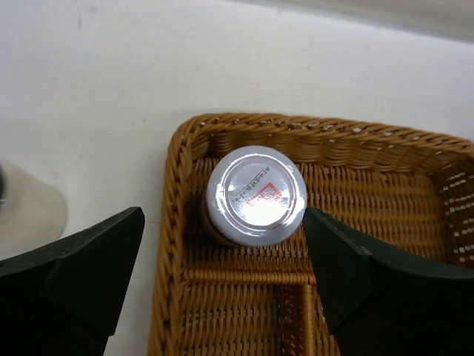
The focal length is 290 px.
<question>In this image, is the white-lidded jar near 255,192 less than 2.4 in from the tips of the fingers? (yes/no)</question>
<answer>yes</answer>
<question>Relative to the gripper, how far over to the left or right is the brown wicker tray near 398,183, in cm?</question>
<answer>right by 17.9 cm</answer>
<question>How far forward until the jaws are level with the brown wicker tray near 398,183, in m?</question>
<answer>roughly 0.107 m</answer>
